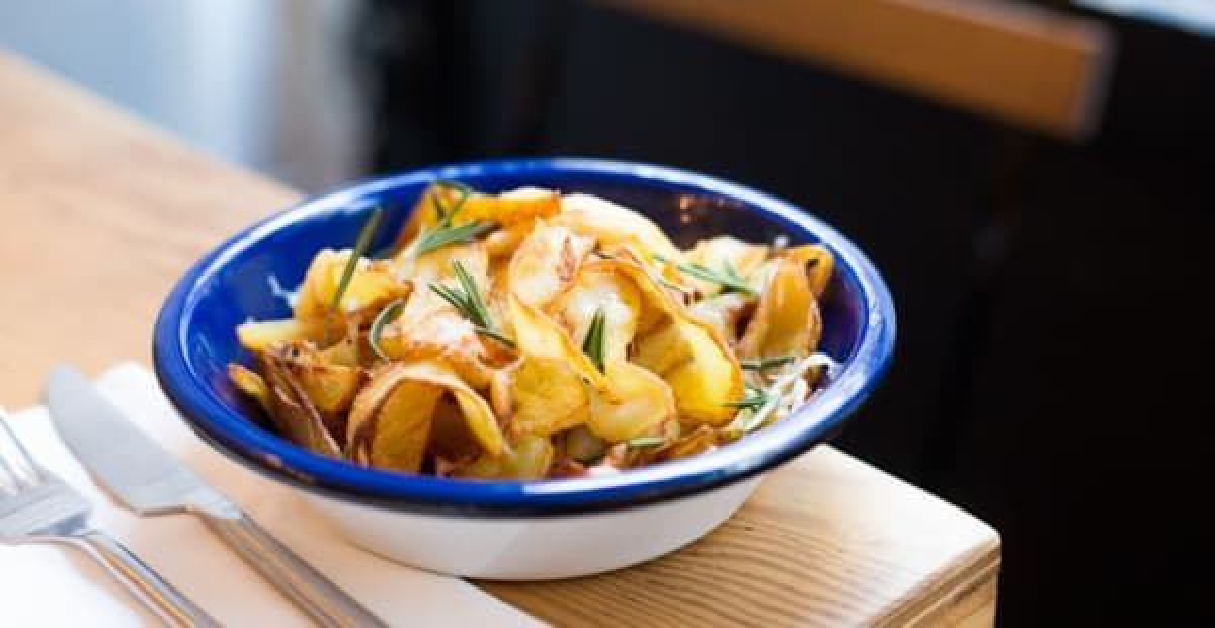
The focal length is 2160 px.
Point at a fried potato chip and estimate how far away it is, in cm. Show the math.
Location: (699, 349)
Edge pixels: (624, 260), (727, 420)
Size in pixels = √((727 − 624)² + (420 − 260)²) = 190 px
True size ≈ 5.2 cm
Depth = focal length × true size / size in pixels = 2160 × 5.2 / 190 = 59.1 cm
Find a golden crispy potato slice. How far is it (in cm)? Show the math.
Location: (476, 209)
Edge pixels: (406, 221), (559, 199)
Size in pixels = √((559 − 406)² + (221 − 199)²) = 155 px
True size ≈ 4.6 cm
Depth = focal length × true size / size in pixels = 2160 × 4.6 / 155 = 64.1 cm
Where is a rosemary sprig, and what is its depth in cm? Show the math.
Location: (357, 256)
Edge pixels: (331, 312), (379, 207)
Size in pixels = √((379 − 331)² + (312 − 207)²) = 115 px
True size ≈ 3.3 cm
Depth = focal length × true size / size in pixels = 2160 × 3.3 / 115 = 62.0 cm
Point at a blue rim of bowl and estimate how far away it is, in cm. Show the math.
Location: (529, 493)
Edge pixels: (165, 389), (887, 359)
Size in pixels = √((887 − 165)² + (389 − 359)²) = 723 px
True size ≈ 18.5 cm
Depth = focal length × true size / size in pixels = 2160 × 18.5 / 723 = 55.3 cm
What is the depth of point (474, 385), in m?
0.568
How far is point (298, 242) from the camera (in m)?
0.681
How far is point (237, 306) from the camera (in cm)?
65.5
